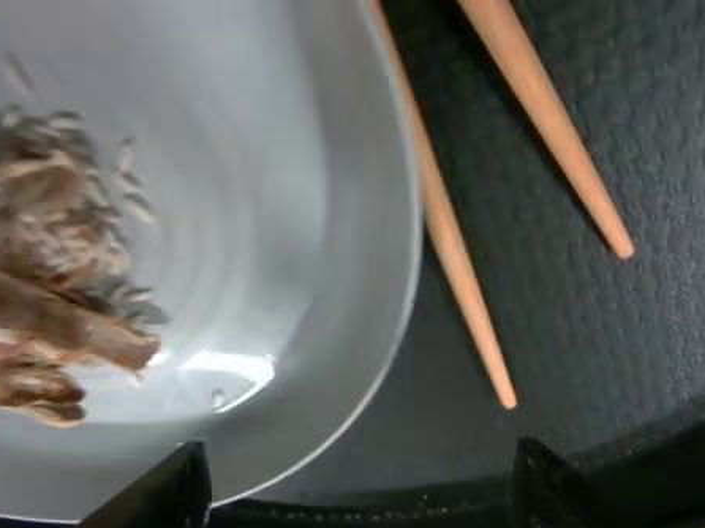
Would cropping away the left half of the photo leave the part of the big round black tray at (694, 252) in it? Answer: yes
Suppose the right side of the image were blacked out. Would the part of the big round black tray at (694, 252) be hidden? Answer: yes
